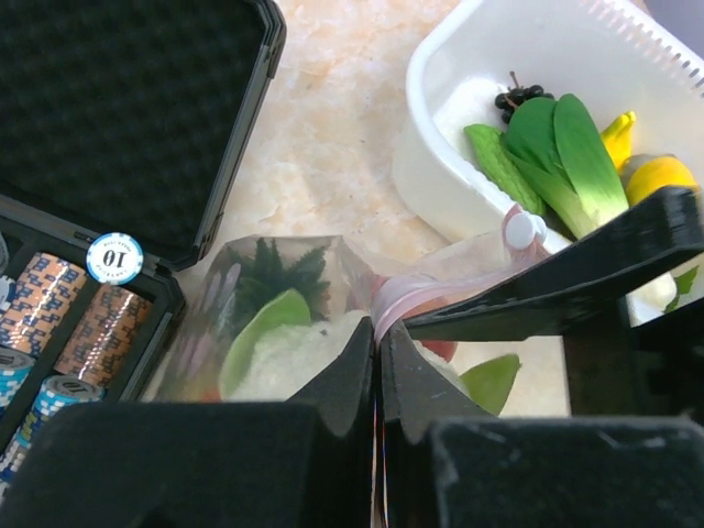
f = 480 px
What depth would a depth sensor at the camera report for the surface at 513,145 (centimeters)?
47.4 cm
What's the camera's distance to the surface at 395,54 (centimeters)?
56.1 cm
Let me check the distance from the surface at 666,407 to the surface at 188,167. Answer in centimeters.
34.4 cm
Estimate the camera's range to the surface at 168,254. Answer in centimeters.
38.2 cm
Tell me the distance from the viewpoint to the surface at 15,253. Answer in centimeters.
37.2 cm
